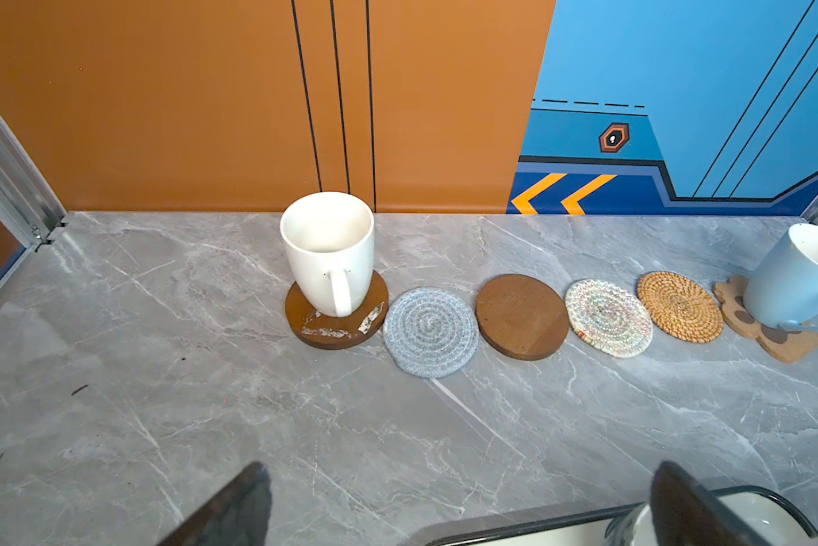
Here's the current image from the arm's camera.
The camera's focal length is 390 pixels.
The distance from the camera to the white cup at (x=328, y=226) comes out to 39.5 centimeters.
A grasp on the brown disc at (x=519, y=308) requires a jaw opening of about 10.7 centimeters.
Checking the hexagon badge at (x=615, y=136) against the light blue cup at (x=811, y=270), the one with less depth is the light blue cup.
A grasp on the white cup at (x=328, y=226) requires a jaw opening of about 7.3 centimeters.
